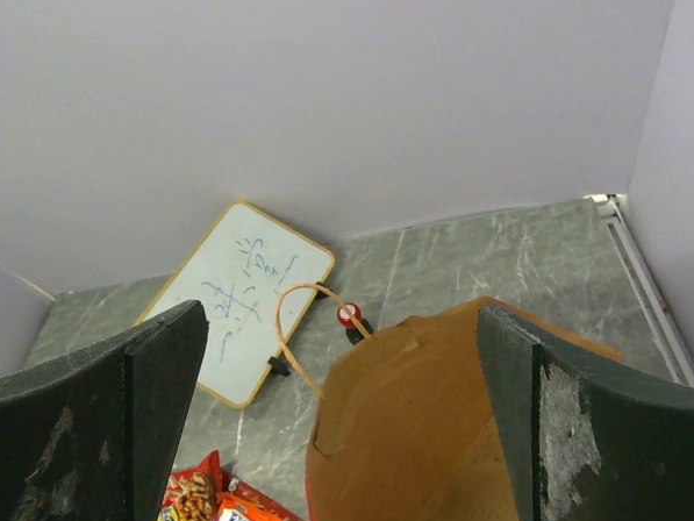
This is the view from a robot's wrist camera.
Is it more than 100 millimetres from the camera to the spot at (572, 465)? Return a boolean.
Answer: false
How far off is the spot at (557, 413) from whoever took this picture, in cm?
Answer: Its depth is about 9 centimetres.
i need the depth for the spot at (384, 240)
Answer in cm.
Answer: Looks like 83 centimetres.
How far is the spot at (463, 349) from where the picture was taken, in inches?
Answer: That's 19 inches.
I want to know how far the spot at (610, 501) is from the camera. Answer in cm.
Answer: Around 7 centimetres.
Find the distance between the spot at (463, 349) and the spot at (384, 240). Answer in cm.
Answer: Estimated: 38 centimetres.
